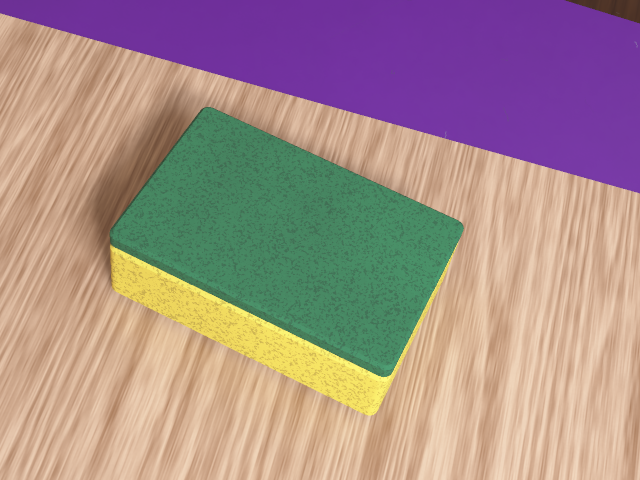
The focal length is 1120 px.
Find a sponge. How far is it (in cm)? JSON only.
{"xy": [283, 257], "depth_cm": 32.7}
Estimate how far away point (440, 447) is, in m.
0.334
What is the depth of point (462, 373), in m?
0.349
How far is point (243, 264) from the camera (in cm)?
32.4
